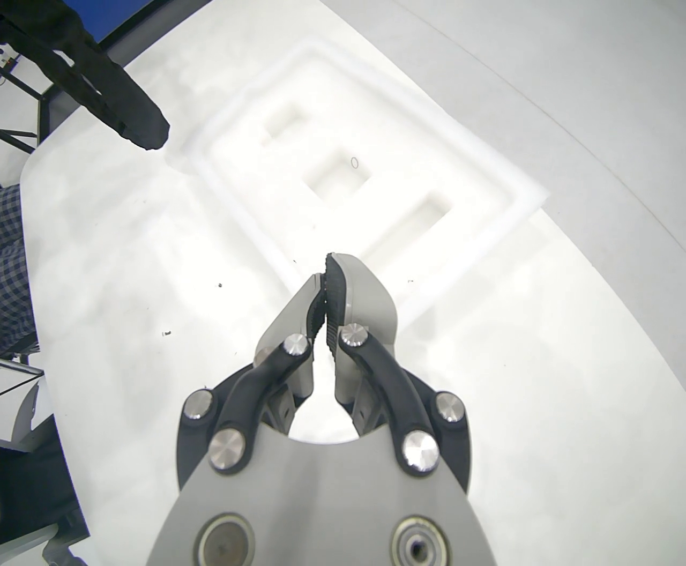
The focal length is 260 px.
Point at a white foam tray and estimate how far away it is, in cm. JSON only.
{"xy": [325, 156], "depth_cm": 25.0}
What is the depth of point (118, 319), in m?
0.30
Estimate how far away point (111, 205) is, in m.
0.35
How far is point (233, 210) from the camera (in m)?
0.26
